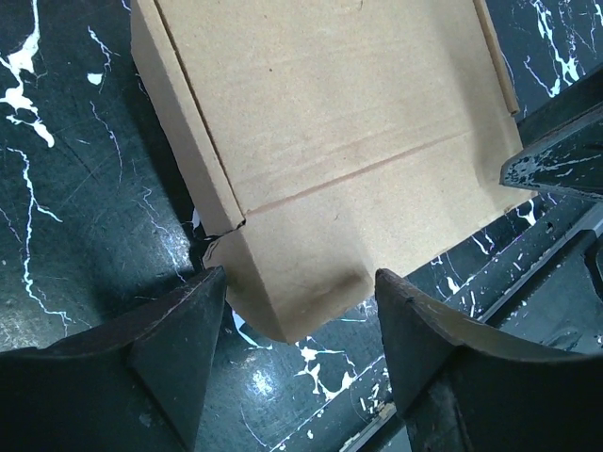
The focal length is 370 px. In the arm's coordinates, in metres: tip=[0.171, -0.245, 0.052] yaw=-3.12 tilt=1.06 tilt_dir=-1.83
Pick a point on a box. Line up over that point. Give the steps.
Box: pixel (342, 131)
Where the gripper would land: (298, 277)
Error right in the picture ≈ 0.015 m
Error up in the picture ≈ 0.062 m
Picture right, in the arm's axes = (cos(yaw), sin(yaw)) = (cos(-3.12), sin(-3.12)) = (-1.000, -0.022)
Picture up, in the arm's axes = (-sin(yaw), cos(yaw)) = (0.022, -1.000)
Move = error right × picture right + error up × picture up = 0.015 × (-1.000, -0.022) + 0.062 × (0.022, -1.000) = (-0.014, -0.062) m
Goal = tip + move = (0.171, -0.245) + (-0.014, -0.062) = (0.157, -0.307) m
Distance to move = √((-0.014)² + (-0.062)²) = 0.064 m
Already lined up (within 0.02 m)? 0.064 ≥ 0.02, so no
